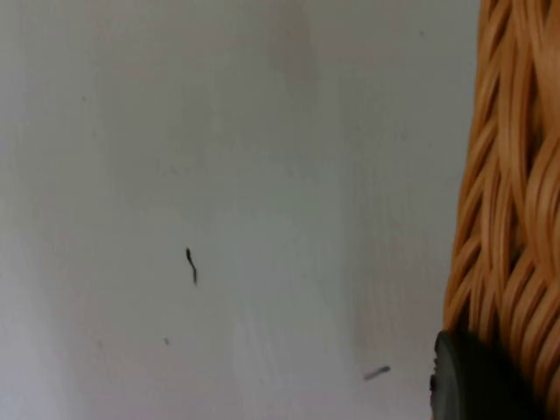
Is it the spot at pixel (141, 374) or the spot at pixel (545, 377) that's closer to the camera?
The spot at pixel (545, 377)
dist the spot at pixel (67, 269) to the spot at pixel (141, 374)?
1.8 inches
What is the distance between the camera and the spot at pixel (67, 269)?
6.6 inches
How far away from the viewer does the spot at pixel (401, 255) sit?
9.0 inches
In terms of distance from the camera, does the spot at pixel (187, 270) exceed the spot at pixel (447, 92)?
No
